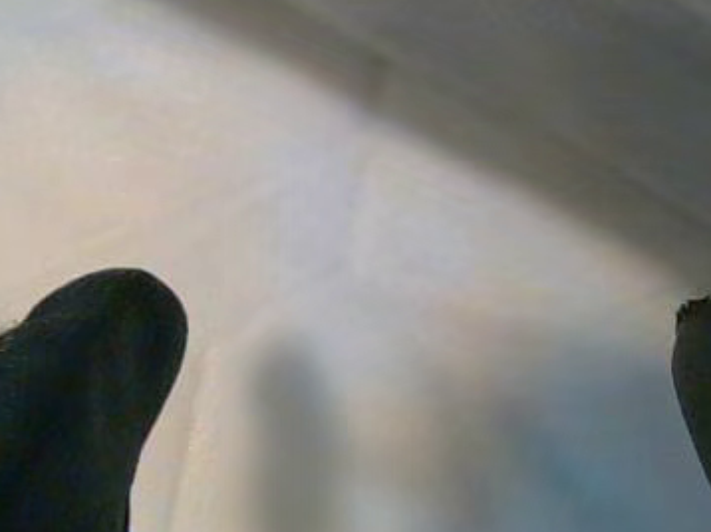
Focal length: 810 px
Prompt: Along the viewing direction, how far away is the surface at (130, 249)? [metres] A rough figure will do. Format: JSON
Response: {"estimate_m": 0.18}

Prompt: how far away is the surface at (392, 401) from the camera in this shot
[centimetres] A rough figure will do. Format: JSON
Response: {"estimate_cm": 16}

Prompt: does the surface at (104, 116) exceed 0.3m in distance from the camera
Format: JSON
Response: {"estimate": false}

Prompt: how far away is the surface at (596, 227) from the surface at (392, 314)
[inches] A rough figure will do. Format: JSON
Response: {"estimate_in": 2}

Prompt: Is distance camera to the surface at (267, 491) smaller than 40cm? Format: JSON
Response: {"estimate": true}

